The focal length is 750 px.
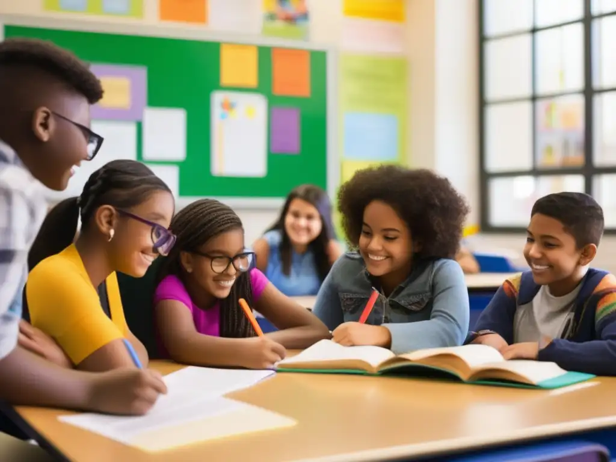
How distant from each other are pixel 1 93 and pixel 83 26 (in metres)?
3.50

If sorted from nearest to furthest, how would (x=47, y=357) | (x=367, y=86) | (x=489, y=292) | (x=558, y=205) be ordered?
(x=47, y=357) → (x=558, y=205) → (x=489, y=292) → (x=367, y=86)

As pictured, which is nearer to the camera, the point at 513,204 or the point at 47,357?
the point at 47,357

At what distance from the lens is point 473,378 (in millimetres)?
1351

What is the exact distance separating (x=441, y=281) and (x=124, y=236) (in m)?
0.75

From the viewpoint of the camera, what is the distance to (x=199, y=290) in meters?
1.71

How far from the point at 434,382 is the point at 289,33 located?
383 centimetres

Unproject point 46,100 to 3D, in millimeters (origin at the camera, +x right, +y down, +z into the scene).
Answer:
(-375, -187, 1074)

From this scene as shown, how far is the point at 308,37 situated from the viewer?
4.90 meters

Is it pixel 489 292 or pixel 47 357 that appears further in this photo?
pixel 489 292

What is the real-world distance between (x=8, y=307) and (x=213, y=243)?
0.68 meters

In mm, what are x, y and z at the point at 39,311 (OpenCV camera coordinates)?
(-468, 141, 1310)

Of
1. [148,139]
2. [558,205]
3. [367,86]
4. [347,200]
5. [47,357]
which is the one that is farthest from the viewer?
[367,86]

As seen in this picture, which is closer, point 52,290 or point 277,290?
point 52,290

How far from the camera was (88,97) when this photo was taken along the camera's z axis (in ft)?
3.78

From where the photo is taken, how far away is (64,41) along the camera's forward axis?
13.9 feet

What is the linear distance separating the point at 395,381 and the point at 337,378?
0.11m

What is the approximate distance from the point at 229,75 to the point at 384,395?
3659 millimetres

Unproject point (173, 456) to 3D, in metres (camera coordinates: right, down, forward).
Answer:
(-0.16, 0.27, 0.91)

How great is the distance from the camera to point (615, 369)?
4.69 feet

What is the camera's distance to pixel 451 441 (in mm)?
972

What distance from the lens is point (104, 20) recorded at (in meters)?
4.36

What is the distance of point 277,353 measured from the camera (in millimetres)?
1503
